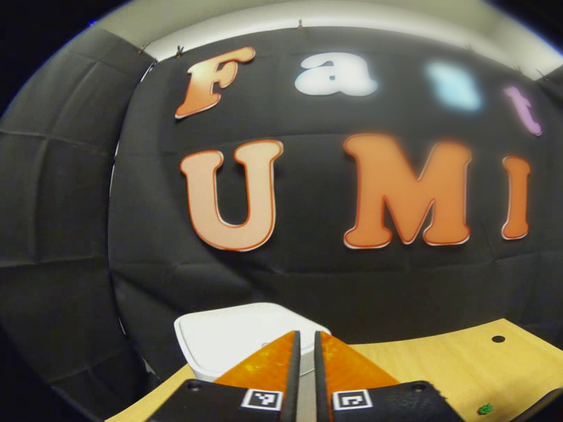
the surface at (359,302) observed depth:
21.2 in
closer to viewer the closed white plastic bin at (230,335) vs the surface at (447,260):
the closed white plastic bin at (230,335)
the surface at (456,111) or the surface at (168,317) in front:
the surface at (456,111)
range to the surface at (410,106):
19.4 in
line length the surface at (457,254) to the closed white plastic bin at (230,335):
23.9 in
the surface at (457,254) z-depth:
18.4 in
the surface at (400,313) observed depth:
20.2 in
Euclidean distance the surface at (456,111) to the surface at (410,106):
6.5 in
